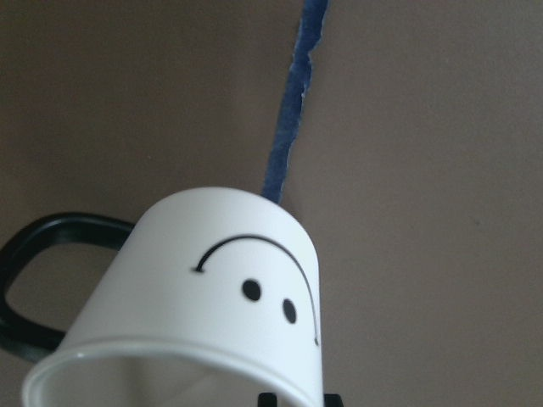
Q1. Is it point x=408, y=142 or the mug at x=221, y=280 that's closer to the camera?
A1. mug at x=221, y=280

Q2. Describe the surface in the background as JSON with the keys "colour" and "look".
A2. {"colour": "greyish brown", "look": "flat and plain"}

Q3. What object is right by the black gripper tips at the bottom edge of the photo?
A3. A white mug

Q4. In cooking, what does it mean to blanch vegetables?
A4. Boil briefly, then cool quickly

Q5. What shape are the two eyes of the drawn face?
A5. Small ovals

